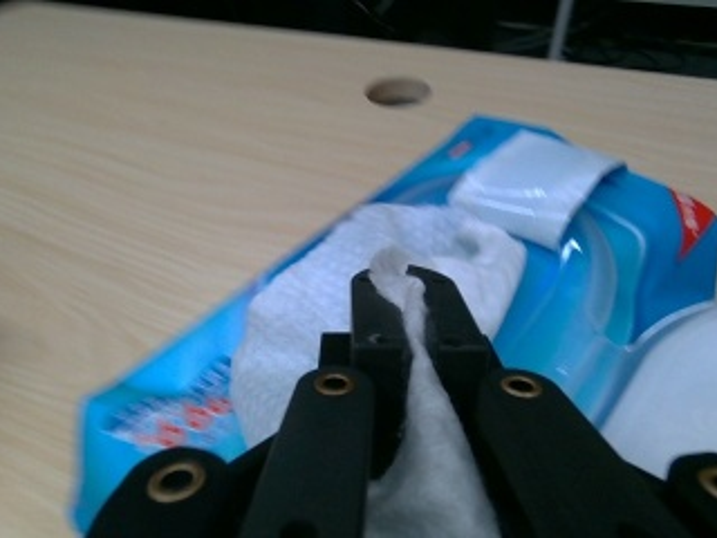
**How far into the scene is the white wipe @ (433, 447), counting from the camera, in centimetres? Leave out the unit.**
7.0

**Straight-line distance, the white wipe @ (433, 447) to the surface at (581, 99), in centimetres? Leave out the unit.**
34.3

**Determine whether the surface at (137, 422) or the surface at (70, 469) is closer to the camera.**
surface at (137, 422)

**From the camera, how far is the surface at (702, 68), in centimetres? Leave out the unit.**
175.5

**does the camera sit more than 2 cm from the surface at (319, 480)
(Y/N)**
Y

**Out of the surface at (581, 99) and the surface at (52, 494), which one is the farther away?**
surface at (581, 99)

